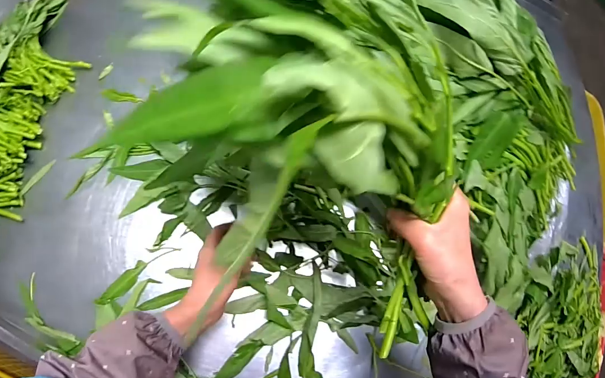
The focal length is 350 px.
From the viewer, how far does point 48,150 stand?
501 mm

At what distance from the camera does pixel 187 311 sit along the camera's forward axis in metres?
0.34

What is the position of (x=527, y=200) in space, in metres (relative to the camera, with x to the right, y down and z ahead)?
(0.345, 0.020, 0.444)

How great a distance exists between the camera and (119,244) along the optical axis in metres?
0.47

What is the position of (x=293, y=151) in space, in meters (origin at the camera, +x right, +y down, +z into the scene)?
(-0.004, -0.017, 0.164)

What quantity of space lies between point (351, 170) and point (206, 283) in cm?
25.9

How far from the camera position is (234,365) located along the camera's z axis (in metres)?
0.44

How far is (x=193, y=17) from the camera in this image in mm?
215

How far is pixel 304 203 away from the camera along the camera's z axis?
51.2 cm

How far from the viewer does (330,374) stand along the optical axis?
0.46m

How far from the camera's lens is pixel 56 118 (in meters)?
0.52

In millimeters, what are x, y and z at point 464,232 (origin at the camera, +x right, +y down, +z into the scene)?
(140, 37, 272)

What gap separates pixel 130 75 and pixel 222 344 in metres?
0.50

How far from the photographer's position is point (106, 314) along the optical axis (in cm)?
43.7
